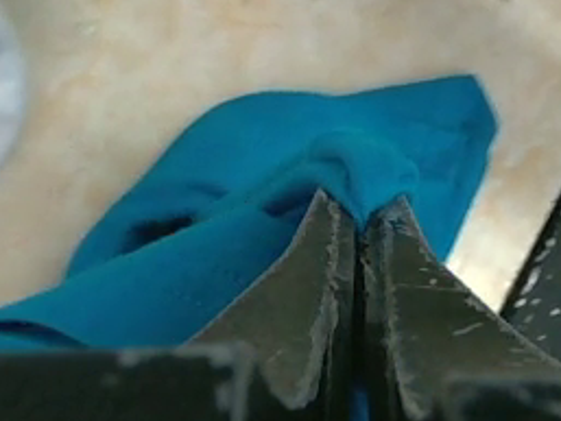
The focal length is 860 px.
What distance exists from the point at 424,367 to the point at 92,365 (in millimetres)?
45

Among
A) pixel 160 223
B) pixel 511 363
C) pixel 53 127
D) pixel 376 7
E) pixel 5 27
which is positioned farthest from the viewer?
pixel 376 7

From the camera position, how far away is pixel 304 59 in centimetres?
47.2

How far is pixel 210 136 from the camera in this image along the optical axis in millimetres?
424

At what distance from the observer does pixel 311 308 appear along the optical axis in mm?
93

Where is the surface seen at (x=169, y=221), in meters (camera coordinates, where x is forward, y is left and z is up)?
(0.401, 0.050, -0.004)

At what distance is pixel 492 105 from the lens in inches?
19.17

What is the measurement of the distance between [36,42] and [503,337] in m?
0.40

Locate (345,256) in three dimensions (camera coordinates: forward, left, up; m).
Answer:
(0.111, -0.009, -0.006)

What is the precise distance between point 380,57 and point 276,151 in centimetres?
10.3

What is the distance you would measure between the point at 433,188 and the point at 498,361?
15.00 inches

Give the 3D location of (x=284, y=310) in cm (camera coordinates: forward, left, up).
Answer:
(9.3, -0.1, -1.0)

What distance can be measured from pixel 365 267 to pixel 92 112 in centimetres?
36.0

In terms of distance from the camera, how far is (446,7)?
494 mm

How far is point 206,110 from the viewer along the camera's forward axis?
45.7cm

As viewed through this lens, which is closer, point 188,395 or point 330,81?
point 188,395

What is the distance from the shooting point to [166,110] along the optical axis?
1.486 feet

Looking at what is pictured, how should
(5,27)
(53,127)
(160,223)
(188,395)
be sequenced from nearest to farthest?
(188,395) < (5,27) < (160,223) < (53,127)

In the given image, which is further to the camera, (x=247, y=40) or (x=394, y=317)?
(x=247, y=40)

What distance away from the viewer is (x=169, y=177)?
40.9 cm

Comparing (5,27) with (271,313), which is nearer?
(271,313)

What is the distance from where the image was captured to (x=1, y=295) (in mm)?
423

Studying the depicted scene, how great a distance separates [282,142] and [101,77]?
4.10 inches
